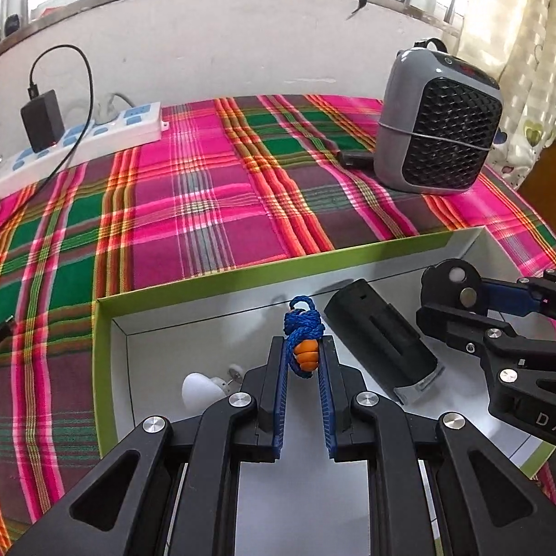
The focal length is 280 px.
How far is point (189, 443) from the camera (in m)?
0.06
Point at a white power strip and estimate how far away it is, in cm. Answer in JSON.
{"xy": [87, 141], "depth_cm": 21.3}
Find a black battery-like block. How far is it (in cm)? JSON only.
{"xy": [383, 342], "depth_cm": 12.4}
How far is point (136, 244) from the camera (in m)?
0.17
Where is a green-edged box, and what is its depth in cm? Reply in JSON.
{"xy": [229, 278], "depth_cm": 12.3}
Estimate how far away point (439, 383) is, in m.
0.13
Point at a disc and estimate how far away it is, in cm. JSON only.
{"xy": [452, 290], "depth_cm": 13.9}
